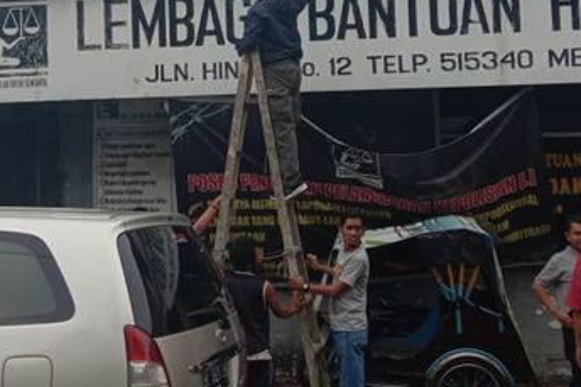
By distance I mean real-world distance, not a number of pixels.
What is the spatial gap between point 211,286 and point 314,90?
160 inches

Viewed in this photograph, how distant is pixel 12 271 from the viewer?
3714mm

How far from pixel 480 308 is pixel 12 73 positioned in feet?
14.5

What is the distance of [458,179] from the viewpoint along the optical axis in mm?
8788

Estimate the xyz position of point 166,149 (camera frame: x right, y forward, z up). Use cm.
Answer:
(-126, 960, 44)

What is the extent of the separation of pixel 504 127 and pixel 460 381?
8.23 ft

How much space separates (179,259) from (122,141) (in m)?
5.54

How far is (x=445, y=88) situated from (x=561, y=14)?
136 centimetres

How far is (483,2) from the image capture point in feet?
27.2

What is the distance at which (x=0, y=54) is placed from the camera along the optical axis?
8.28 m

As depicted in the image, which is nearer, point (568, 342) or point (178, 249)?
point (178, 249)

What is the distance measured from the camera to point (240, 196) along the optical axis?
9.00m

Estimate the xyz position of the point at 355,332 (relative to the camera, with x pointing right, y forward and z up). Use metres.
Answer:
(0.44, 6.80, -0.96)

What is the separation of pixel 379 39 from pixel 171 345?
16.8ft

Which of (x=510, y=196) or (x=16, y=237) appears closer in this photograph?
(x=16, y=237)

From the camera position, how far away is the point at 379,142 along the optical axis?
960cm

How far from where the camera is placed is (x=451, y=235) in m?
7.68

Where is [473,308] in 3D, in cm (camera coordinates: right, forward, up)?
(140, 763, -88)

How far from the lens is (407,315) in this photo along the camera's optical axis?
7783 millimetres

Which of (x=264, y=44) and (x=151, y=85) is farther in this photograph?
(x=151, y=85)

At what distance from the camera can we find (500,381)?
24.7 feet

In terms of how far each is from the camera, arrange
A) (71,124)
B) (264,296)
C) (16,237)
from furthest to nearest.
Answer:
(71,124) → (264,296) → (16,237)

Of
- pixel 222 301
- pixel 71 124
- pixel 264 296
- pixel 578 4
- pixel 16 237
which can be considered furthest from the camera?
pixel 71 124
